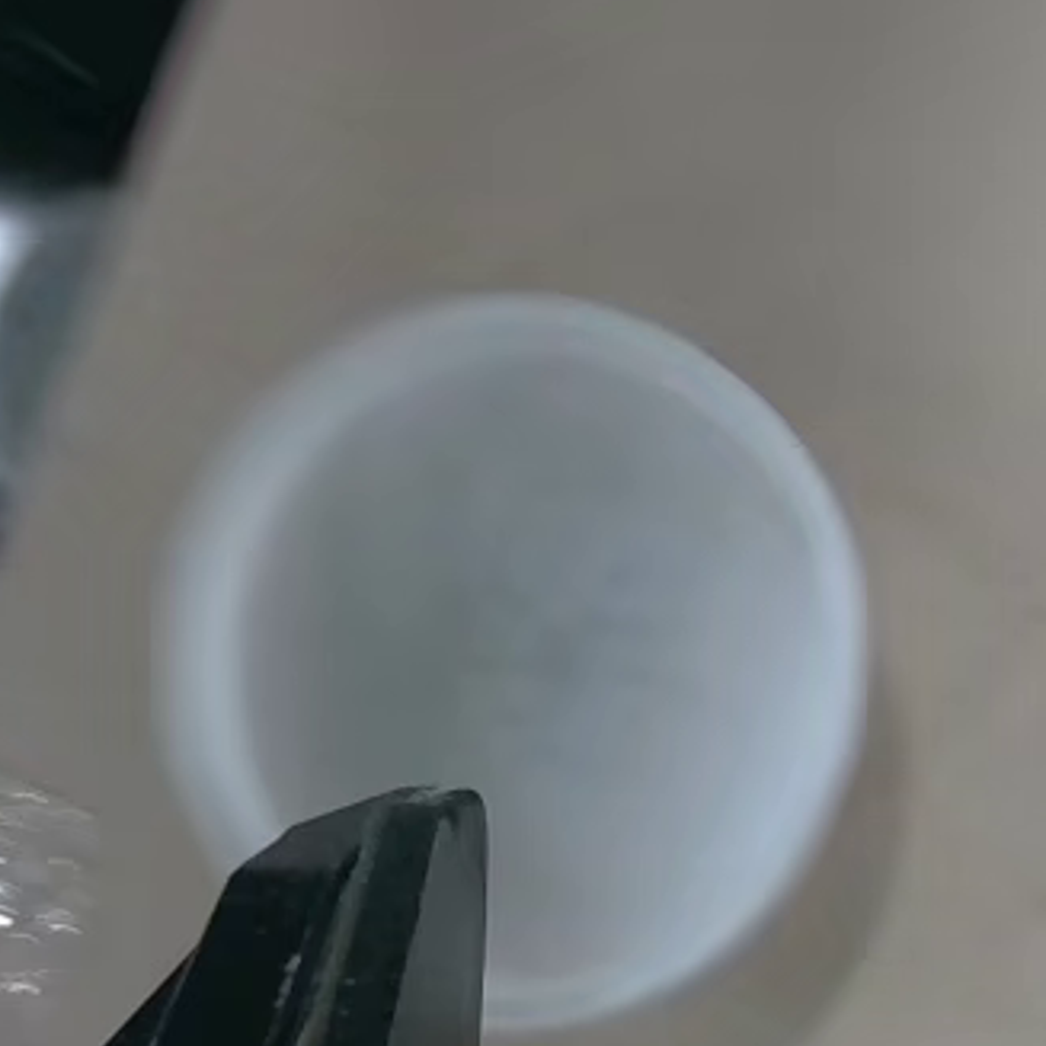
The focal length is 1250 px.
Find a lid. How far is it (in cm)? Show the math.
Position in the image: (519, 644)
Opposite edges: (223, 455), (820, 833)
Apparent size = sqrt((820 - 223)^2 + (833 - 455)^2) = 707 px
True size: about 6.8 cm
Depth = focal length * true size / apparent size = 1250 * 6.8 / 707 = 12.0 cm
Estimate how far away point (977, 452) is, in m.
0.116
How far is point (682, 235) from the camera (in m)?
0.118
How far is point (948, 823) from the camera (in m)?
0.115
